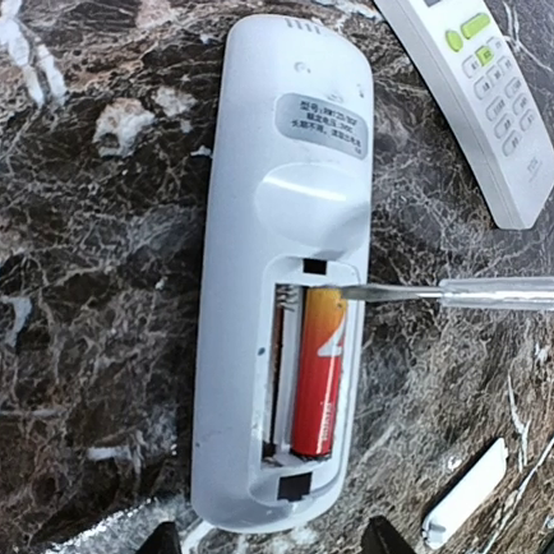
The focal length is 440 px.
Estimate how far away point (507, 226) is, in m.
0.16
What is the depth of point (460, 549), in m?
0.19
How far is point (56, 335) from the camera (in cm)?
9.5
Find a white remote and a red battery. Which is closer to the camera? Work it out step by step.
White remote: pixel (451, 38), depth ≈ 12.8 cm
Red battery: pixel (323, 319), depth ≈ 10.5 cm
Comparison: 10.5 < 12.8
Closer to the camera: red battery
